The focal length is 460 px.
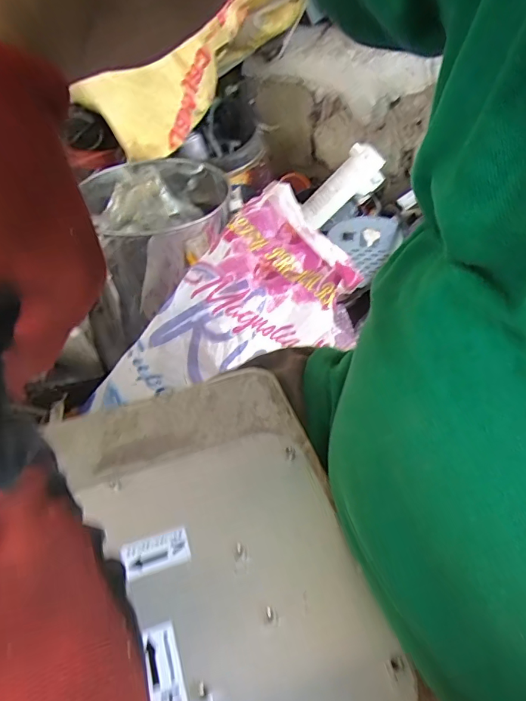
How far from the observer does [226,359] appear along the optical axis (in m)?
0.680

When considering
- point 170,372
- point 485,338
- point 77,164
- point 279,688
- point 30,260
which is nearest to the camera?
point 30,260

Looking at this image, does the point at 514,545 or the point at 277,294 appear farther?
the point at 277,294

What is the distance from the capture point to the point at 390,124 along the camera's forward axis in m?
1.124

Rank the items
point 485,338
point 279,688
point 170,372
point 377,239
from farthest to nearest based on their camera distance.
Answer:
point 377,239 > point 170,372 > point 279,688 > point 485,338

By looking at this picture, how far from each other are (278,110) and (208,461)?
1.126 meters

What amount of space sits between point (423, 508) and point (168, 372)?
0.522 meters

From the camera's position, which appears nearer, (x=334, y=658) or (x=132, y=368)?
(x=334, y=658)

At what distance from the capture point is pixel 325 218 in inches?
39.80

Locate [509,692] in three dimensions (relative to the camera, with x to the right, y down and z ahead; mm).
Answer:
(93, 129, 173)

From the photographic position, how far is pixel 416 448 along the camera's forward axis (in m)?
0.209

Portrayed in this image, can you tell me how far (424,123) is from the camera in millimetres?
1110

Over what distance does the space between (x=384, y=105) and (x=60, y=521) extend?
3.965 feet

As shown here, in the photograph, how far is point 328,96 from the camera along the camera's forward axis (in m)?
1.120

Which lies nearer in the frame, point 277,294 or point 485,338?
point 485,338

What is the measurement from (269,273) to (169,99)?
19.25 inches

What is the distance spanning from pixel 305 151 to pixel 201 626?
4.089 feet

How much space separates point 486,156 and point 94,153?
2.812 feet

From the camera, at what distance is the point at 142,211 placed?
0.807m

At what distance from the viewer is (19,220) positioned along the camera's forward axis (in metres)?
0.124

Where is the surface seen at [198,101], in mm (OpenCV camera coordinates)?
(-141, -541, 998)

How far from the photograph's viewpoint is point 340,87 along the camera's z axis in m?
1.105

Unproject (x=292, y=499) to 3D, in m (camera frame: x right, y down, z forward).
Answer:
(0.019, 0.096, 0.297)
